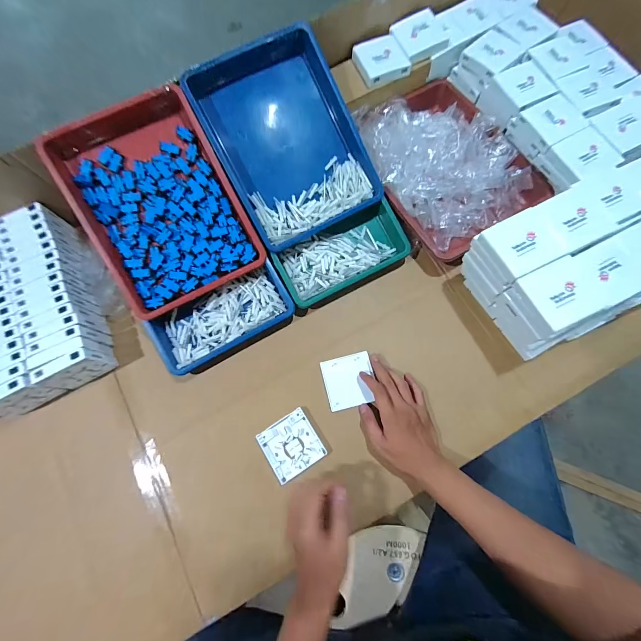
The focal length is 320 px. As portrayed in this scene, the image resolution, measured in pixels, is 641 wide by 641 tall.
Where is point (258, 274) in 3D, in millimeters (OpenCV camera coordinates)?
(-114, -85, 589)

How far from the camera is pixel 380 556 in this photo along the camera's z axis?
0.557 metres

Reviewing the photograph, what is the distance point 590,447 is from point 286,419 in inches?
54.52

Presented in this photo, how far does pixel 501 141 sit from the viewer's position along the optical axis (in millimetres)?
600

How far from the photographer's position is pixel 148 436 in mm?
551

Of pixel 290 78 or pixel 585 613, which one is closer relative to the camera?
pixel 585 613

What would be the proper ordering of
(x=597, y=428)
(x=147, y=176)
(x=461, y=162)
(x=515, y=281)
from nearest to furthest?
(x=515, y=281) < (x=147, y=176) < (x=461, y=162) < (x=597, y=428)

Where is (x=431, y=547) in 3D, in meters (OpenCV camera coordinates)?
(0.181, 0.369, 0.522)

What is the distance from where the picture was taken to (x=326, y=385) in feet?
1.815

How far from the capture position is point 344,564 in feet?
1.335

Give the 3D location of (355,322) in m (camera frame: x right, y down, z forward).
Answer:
(0.067, 0.004, 0.614)

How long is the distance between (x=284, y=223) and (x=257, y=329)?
197 mm

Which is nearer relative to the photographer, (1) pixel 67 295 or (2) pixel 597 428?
(1) pixel 67 295

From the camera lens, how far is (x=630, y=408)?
46.39 inches

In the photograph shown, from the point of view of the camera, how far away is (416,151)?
1.982ft

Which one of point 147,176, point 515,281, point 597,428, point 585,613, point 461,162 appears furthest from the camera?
point 597,428

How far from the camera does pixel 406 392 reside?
1.718 ft

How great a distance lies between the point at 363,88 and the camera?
60.5 centimetres

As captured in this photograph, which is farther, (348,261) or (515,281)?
(348,261)

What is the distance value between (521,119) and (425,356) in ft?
1.478

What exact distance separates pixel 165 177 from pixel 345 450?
1.863ft

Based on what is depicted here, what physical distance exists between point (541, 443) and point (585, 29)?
77.1cm

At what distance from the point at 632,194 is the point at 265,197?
22.59 inches
